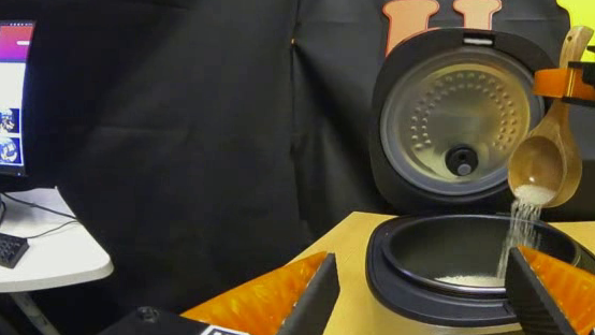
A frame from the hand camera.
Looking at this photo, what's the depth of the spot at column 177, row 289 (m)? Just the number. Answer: 0.908
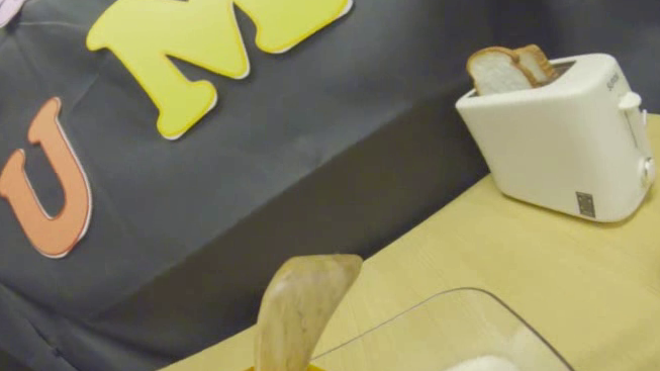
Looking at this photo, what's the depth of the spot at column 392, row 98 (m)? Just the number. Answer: 0.487
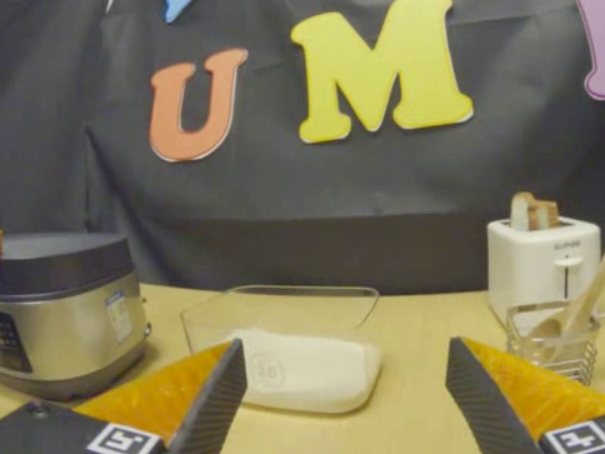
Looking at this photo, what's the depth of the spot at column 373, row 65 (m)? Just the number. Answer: 0.762
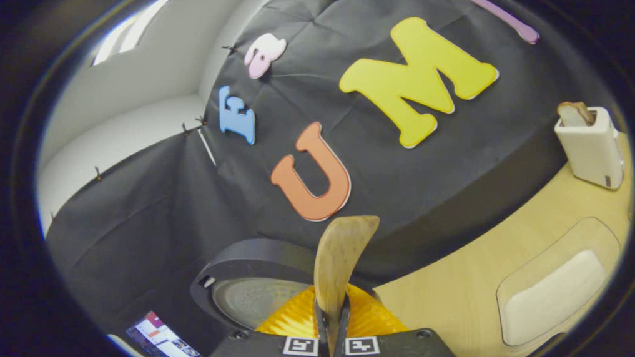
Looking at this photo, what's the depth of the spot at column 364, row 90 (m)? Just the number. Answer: 0.534
